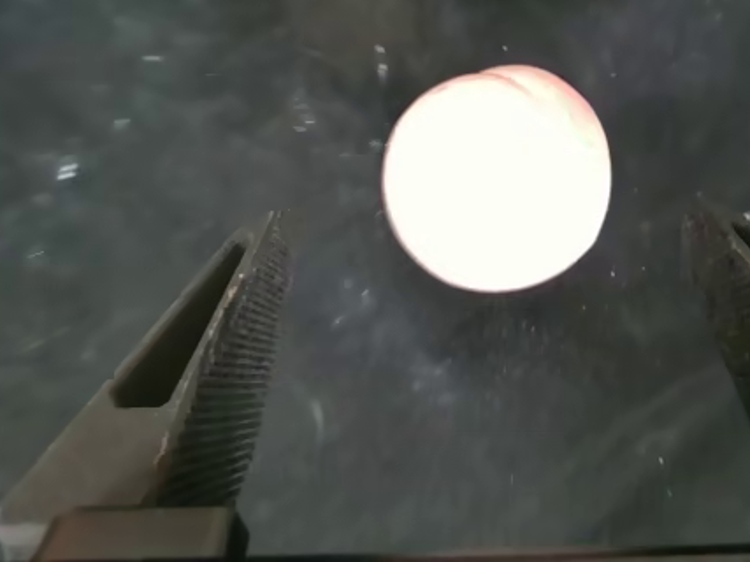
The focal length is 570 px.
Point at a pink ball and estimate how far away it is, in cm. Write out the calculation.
Position in the image: (497, 180)
Edges: (384, 209), (608, 153)
Size in the image = √((608 - 384)² + (209 - 153)²) = 231 px
True size ≈ 6.6 cm
Depth = focal length × true size / size in the image = 570 × 6.6 / 231 = 16.3 cm
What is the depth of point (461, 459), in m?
0.226
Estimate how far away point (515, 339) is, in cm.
21.6
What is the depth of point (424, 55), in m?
0.182
